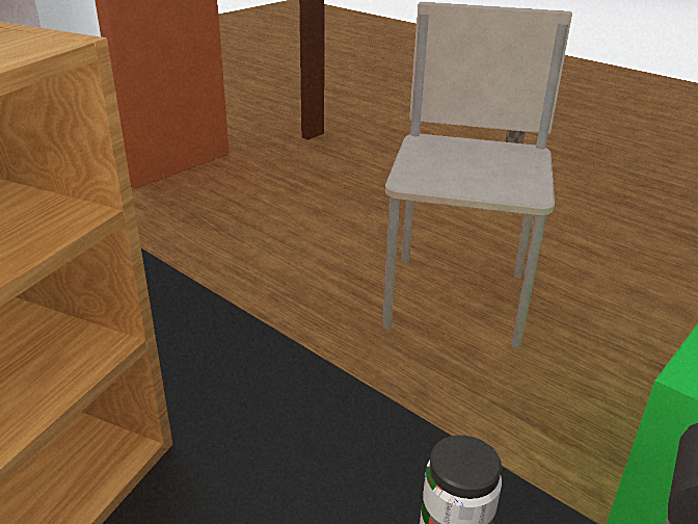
What distance separates the point at [190, 1] from the camera, in centimeters?
About 267.4 cm

From the camera, how far is the point at [655, 309], in centimeters?
About 216.2 cm

Depth reading at the point at [288, 440], in centimeters?
About 74.0 cm

